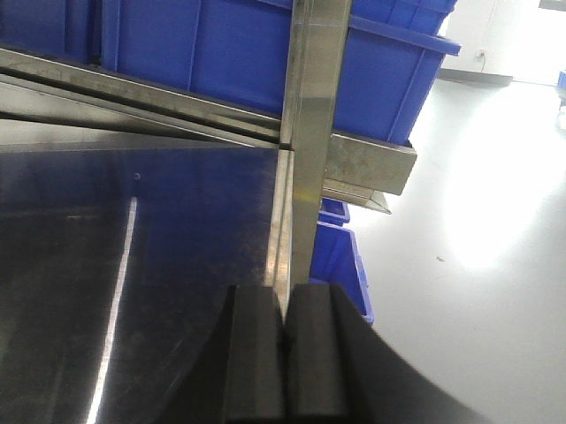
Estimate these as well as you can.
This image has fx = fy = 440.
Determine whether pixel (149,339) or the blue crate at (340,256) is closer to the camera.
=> Pixel (149,339)
